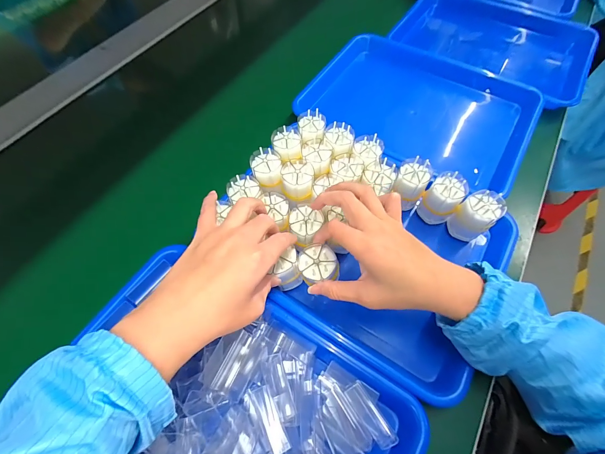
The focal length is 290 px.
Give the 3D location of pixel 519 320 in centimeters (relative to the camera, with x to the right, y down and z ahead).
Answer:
(16.9, 7.3, 22.9)

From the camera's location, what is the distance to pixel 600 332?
9.99 inches

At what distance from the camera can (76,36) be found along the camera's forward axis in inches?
41.10

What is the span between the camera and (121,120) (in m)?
1.350

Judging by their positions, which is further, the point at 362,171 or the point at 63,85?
the point at 63,85

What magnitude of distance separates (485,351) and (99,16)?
144.7cm

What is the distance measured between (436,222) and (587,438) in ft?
0.773

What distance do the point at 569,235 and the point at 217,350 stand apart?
1.403 m

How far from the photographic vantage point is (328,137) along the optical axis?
14.88 inches

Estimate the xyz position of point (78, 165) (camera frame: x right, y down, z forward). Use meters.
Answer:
(-0.964, -0.265, 1.264)

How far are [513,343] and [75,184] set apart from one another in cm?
159.3

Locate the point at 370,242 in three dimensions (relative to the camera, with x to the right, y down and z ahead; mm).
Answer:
(59, 13, 256)

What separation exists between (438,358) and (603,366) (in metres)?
0.127

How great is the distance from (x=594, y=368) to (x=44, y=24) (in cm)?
152.2

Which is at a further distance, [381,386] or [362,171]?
[362,171]

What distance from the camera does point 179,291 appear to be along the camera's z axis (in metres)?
0.208

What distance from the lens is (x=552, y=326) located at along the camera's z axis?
0.229 metres

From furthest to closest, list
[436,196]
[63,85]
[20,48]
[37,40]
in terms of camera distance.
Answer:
[37,40], [20,48], [63,85], [436,196]

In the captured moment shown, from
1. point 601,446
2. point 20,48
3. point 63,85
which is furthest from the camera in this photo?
point 20,48

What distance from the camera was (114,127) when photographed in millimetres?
1338

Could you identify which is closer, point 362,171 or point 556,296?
point 362,171

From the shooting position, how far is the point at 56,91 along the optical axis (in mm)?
563

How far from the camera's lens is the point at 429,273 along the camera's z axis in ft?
0.827
